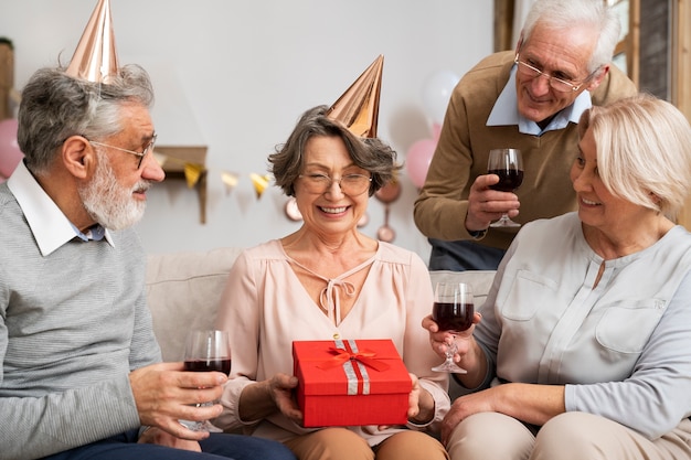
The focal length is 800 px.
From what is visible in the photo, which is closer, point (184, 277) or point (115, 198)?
point (115, 198)

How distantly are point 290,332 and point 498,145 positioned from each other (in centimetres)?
108

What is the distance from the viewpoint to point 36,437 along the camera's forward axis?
5.12 ft

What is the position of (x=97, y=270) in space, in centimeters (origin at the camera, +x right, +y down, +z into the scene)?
(-56, 9, 181)

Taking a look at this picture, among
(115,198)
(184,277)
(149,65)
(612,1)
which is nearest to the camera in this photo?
(115,198)

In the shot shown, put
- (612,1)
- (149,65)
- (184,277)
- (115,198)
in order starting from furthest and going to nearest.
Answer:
(149,65) → (612,1) → (184,277) → (115,198)

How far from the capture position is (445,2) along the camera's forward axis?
20.6 feet

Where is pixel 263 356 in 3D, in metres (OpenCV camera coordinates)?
(-0.22, 0.34, 2.16)

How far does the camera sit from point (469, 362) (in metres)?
2.13

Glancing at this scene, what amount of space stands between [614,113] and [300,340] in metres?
0.99

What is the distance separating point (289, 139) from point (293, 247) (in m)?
0.31

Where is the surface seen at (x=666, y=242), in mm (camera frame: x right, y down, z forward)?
(809, 31, 2027)

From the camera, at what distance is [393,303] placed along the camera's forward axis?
221cm

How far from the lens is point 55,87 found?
1.75 m

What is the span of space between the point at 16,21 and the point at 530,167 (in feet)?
15.0

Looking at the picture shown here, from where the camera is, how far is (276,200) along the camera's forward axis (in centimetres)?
612

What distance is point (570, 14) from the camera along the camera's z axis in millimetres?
2510

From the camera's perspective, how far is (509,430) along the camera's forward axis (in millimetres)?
1882

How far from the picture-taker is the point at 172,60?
5934 mm

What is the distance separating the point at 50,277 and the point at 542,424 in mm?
1187

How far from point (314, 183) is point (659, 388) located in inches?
40.0

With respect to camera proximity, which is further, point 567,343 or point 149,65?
point 149,65
